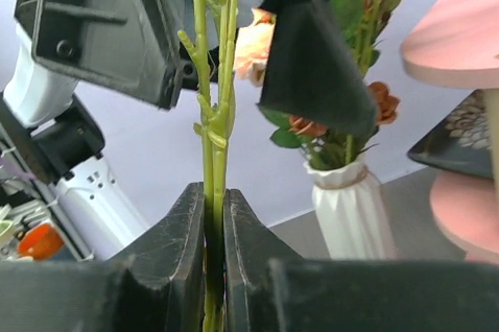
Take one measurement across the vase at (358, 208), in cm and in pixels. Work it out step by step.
Physical span ≈ 7.9 cm
Edge pixels: (317, 218), (383, 203)
Apparent span = √((383 - 317)² + (218 - 203)²) = 68 px
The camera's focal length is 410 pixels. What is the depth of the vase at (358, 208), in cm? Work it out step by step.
Depth = focal length · physical span / apparent span = 410 · 7.9 / 68 = 47.6 cm
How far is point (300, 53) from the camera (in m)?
0.20
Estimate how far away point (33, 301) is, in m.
0.03
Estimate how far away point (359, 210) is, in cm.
46.5
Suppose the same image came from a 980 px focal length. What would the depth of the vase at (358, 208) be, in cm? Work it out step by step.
Depth = focal length · physical span / apparent span = 980 · 7.9 / 68 = 113.9 cm
